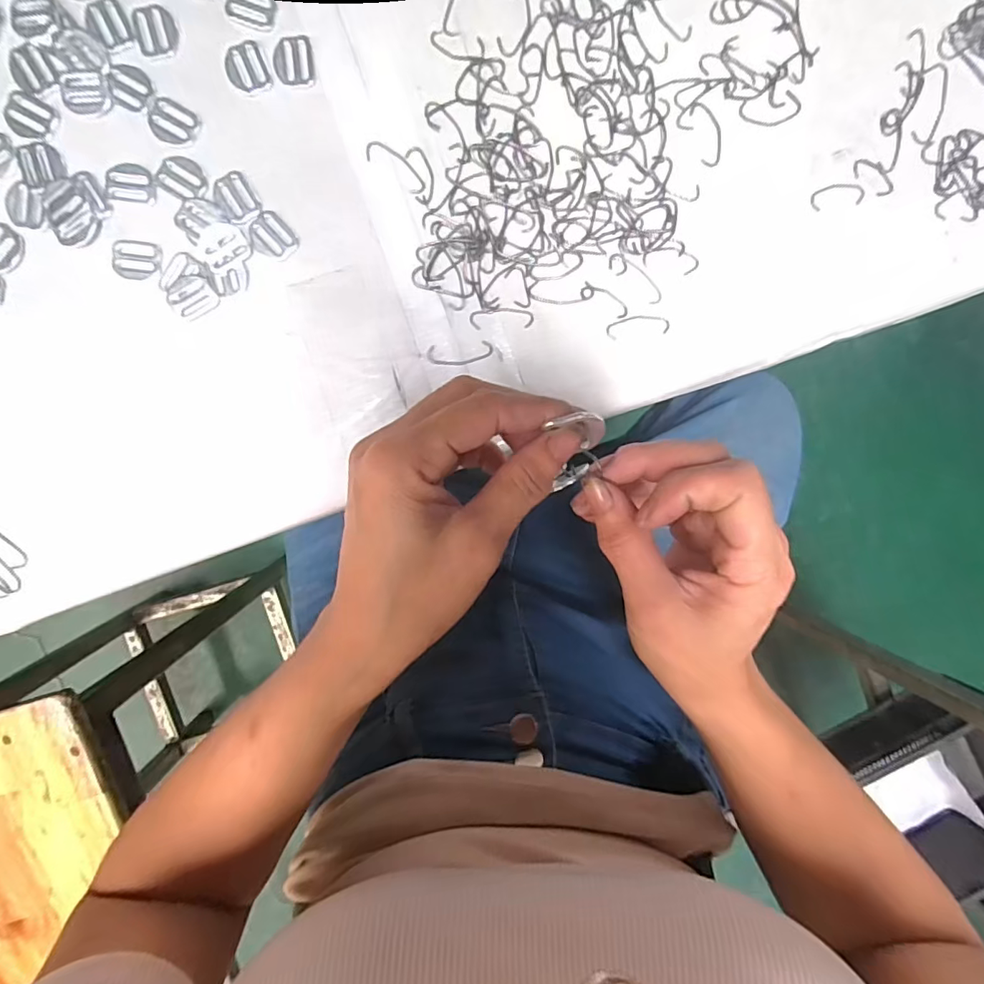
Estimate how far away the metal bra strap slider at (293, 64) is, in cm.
30.1
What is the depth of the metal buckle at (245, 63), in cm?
29.8
